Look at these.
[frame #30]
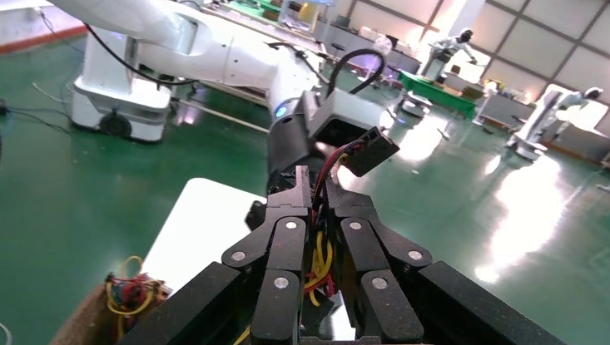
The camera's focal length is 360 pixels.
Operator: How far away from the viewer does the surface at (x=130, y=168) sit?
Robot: 7.7 ft
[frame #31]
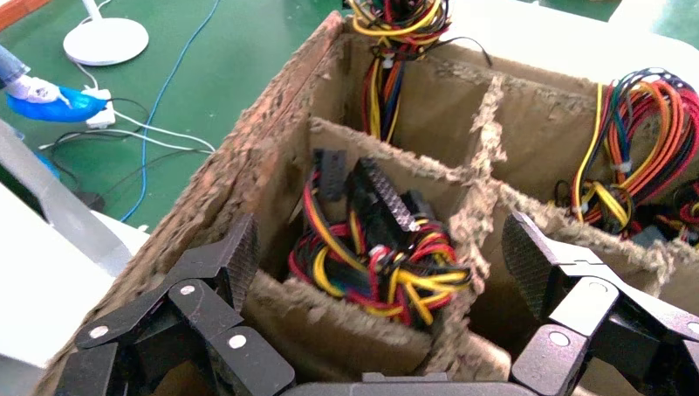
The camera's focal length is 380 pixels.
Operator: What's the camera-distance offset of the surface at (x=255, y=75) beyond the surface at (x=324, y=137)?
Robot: 5.5 ft
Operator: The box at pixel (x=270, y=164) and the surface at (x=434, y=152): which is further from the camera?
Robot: The surface at (x=434, y=152)
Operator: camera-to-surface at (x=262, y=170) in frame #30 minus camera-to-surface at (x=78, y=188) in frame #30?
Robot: 2.9 ft
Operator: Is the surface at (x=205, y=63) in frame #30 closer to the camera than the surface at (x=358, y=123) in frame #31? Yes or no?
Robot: No
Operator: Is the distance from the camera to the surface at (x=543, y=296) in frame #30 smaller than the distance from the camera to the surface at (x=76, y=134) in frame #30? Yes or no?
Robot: No
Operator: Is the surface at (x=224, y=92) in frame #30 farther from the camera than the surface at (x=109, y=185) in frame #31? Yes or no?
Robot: Yes
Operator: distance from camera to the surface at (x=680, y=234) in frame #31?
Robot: 0.7 ft
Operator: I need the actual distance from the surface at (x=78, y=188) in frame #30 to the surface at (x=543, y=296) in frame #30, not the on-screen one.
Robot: 11.1 ft
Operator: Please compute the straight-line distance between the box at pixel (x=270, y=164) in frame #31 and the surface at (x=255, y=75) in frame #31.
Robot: 6.1 ft
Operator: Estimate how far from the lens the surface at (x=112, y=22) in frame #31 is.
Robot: 6.5 ft
